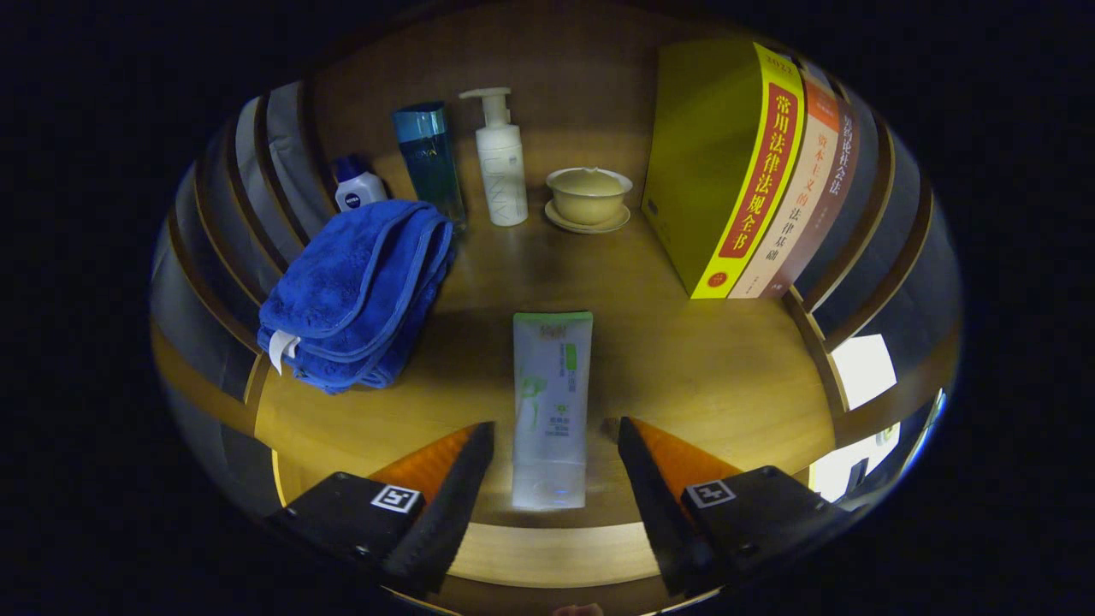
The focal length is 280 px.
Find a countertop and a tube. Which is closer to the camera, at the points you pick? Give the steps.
Countertop: pixel (702, 358), depth ≈ 18.5 cm
Tube: pixel (553, 402), depth ≈ 15.2 cm
Depths: 15.2 < 18.5
Closer to the camera: tube
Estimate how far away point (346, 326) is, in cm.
14.6
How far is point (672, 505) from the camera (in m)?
0.07
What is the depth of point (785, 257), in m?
0.17
